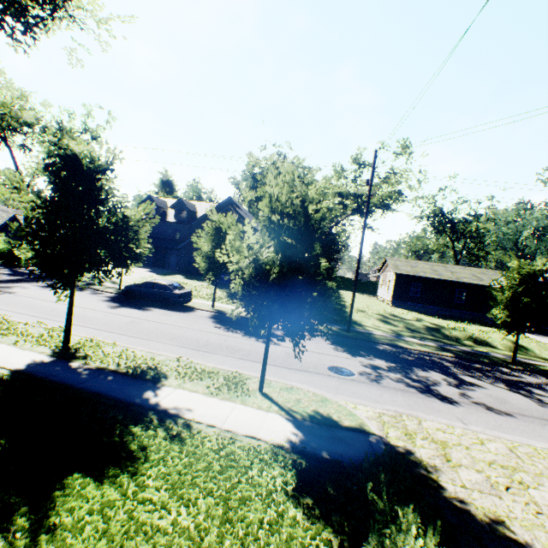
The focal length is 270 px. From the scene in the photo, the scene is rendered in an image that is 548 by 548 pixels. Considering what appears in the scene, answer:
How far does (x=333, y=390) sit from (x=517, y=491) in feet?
15.3

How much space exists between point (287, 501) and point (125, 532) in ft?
7.58

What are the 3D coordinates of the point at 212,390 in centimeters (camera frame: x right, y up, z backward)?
(-171, -327, -767)

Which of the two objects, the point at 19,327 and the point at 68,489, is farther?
the point at 19,327

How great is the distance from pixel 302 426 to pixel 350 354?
298 inches

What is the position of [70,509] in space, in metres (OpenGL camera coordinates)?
(-2.66, -3.07, -3.58)

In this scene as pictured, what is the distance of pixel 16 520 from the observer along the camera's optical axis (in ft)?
10.8

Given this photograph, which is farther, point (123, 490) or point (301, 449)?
point (301, 449)

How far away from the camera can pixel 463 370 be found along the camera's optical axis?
13688 millimetres

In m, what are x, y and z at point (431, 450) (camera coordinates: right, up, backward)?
(3.72, -4.16, -6.45)

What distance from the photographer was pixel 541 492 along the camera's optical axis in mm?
5574

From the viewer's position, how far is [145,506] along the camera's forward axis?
3.78 meters

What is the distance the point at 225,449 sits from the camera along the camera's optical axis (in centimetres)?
537

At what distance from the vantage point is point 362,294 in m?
48.8

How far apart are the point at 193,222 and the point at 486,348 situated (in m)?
35.3

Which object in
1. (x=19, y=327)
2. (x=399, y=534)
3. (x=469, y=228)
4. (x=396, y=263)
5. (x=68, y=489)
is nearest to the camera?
(x=399, y=534)

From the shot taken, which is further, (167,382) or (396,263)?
(396,263)

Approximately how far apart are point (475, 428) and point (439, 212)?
59454mm

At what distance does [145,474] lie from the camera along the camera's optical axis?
4430 mm

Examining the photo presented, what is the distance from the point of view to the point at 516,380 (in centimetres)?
1324

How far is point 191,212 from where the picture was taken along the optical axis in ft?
134

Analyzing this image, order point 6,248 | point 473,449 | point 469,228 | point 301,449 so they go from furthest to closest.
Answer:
point 469,228, point 6,248, point 473,449, point 301,449

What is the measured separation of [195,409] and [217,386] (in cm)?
126
